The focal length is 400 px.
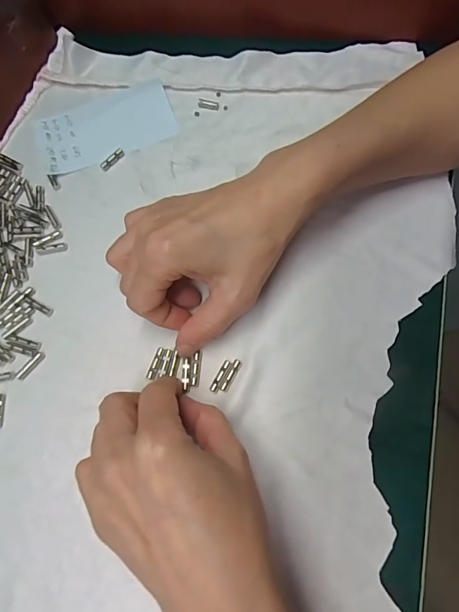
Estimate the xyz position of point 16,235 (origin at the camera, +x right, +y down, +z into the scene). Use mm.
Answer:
(-149, -49, 280)

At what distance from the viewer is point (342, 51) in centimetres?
31.2

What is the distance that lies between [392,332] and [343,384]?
44 mm

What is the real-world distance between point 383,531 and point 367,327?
0.111m

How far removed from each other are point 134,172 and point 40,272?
9.8cm

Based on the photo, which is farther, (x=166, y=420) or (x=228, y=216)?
(x=228, y=216)

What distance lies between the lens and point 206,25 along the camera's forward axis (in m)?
0.335

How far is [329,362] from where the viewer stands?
0.786 ft

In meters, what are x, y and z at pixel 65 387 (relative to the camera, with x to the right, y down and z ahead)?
(-0.102, 0.051, 0.249)

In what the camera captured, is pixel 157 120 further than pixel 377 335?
Yes

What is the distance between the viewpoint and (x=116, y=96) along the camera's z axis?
314mm

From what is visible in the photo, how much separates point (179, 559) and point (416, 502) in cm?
13.4

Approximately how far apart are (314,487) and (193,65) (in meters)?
0.318

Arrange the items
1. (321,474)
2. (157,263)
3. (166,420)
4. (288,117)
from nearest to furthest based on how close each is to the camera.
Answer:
(166,420) → (157,263) → (321,474) → (288,117)

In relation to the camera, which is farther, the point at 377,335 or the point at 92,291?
the point at 92,291

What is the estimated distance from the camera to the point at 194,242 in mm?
201

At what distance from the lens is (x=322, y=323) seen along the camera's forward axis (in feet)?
0.811

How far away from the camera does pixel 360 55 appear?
1.014ft

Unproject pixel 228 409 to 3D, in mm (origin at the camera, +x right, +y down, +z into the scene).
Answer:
(0, 61, 235)

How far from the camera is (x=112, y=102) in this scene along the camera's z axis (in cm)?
31.4

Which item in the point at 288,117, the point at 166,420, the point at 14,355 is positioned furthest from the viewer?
the point at 288,117

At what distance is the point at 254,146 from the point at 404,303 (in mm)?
153

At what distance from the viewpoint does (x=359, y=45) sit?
310mm
